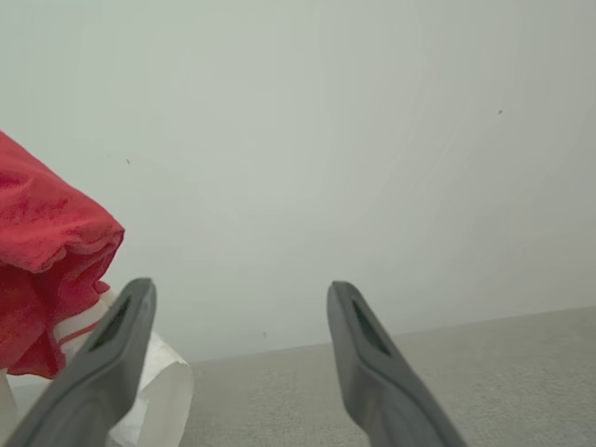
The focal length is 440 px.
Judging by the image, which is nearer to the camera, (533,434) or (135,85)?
(533,434)

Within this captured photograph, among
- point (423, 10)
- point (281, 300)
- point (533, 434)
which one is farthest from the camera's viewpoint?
point (281, 300)

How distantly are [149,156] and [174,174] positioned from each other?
0.049 meters

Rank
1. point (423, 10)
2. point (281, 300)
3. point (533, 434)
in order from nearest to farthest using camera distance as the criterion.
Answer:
point (533, 434), point (423, 10), point (281, 300)

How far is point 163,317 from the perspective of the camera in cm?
74.1

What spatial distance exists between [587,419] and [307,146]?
47.7 cm

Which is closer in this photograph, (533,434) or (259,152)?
(533,434)

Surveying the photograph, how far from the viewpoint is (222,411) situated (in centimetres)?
38.0

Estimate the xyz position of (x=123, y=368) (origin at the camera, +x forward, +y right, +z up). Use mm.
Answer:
(80, -33, -28)

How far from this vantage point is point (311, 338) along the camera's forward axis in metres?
0.752

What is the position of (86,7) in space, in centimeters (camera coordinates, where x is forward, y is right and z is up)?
(62.9, -31.8, 32.6)

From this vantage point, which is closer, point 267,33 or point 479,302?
point 267,33

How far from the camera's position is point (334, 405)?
1.208 ft

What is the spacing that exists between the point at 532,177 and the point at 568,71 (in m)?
0.156

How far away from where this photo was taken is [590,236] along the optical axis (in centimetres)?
72.0

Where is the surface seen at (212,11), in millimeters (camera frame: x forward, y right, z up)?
(636, -126, 312)

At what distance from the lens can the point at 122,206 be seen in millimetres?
689

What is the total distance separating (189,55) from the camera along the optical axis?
2.129 feet

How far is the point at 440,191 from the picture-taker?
2.294 ft

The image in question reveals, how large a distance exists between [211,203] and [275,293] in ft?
0.604

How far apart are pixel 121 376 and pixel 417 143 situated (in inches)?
25.82

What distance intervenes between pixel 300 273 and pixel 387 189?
7.45 inches

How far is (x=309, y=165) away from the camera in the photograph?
687 millimetres
